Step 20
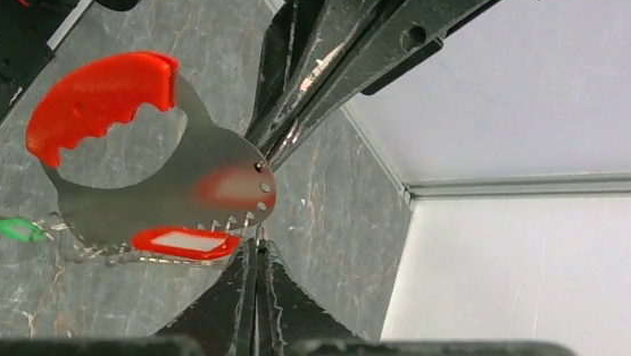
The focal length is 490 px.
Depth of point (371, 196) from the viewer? ~87.7 cm
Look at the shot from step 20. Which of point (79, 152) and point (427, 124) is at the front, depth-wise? point (79, 152)
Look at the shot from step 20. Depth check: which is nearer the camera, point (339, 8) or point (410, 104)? point (339, 8)
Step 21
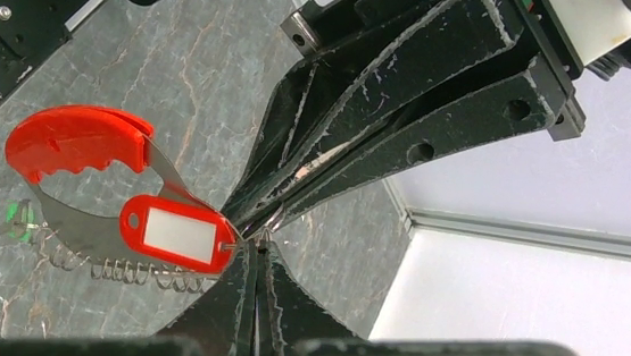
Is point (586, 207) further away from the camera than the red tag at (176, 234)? yes
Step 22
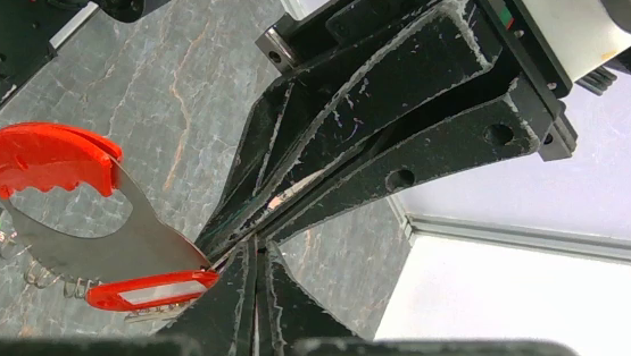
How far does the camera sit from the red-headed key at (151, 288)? ~17.2 cm
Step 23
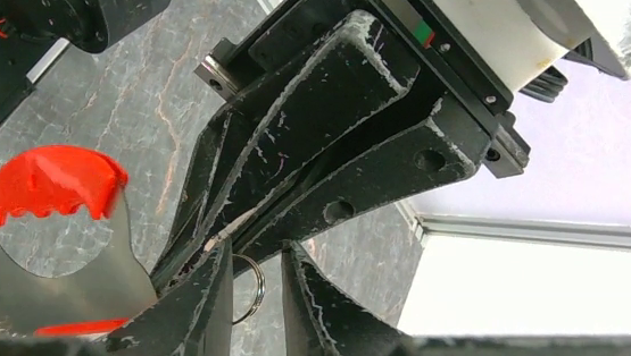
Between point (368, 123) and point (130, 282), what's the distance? ~10.1 cm
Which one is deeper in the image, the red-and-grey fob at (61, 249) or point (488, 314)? point (488, 314)
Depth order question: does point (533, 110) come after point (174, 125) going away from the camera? yes
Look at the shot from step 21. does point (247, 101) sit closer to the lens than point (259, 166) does no
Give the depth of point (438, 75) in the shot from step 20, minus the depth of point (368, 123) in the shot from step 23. 66.5 cm
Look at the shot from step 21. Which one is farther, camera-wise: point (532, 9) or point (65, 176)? point (65, 176)
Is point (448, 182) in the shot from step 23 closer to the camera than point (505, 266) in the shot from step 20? yes
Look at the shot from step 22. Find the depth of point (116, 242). ~17.7 cm
